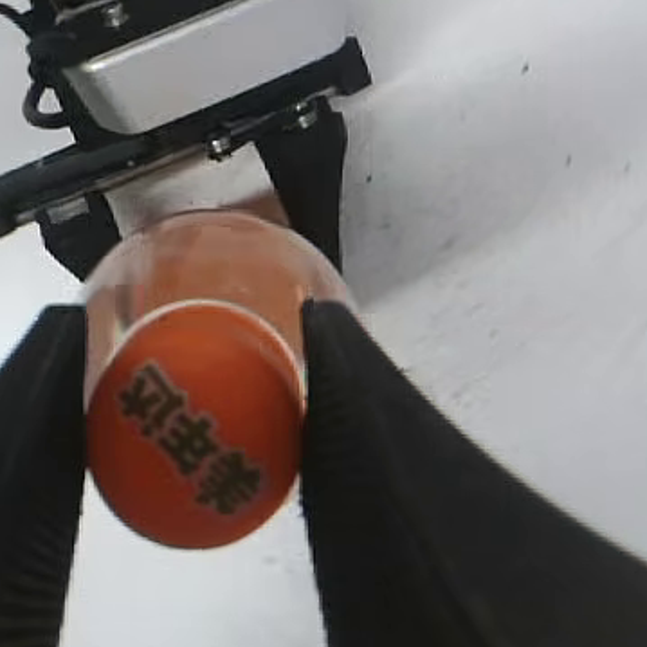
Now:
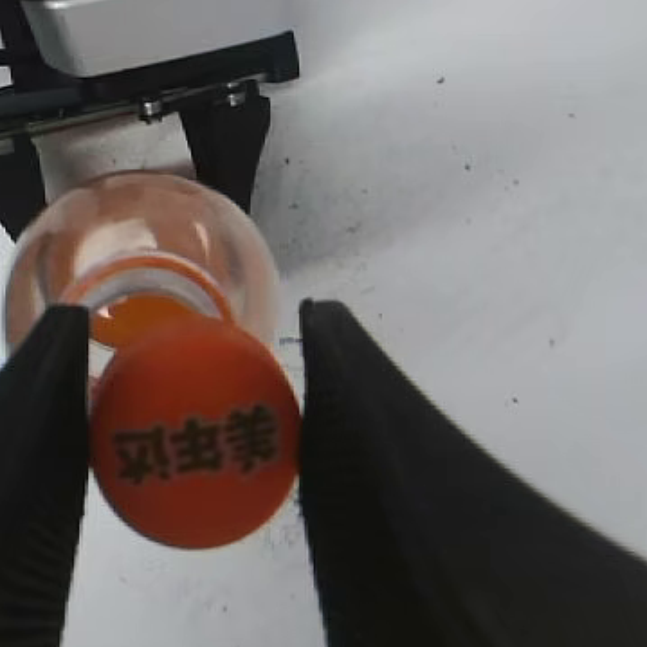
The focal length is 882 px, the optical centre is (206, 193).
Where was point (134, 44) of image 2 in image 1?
[177, 91]
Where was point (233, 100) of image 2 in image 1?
[304, 121]
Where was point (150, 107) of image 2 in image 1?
[218, 144]
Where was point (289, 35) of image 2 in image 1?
[351, 43]
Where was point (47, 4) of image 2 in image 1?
[86, 68]
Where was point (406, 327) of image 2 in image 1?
[527, 339]
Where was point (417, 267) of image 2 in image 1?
[529, 273]
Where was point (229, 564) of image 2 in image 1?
hidden
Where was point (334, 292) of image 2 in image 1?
[442, 312]
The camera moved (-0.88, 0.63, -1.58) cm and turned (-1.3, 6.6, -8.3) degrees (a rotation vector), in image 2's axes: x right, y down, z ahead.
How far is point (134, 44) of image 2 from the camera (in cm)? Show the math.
Same point in image 1: (177, 91)
Lens distortion: small
Without the rotation = (177, 91) rotated by (1.3, -6.6, 8.3) degrees = (91, 59)
Shift in x = 91 - 134 = -43 px
Pixels from centre = 91 - 206 = -115 px
Depth = (focal length * move right - pixels from centre * move ahead) / shift = (882 * (-0.88) - (-115) * (-1.58)) / (-43) = (-776.16 - 181.7) / (-43) = -957.86 / (-43) = 22.3 cm
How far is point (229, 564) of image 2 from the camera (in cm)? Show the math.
Same point in image 1: hidden, so can't triangulate
Depth by eye: about 36.2 cm
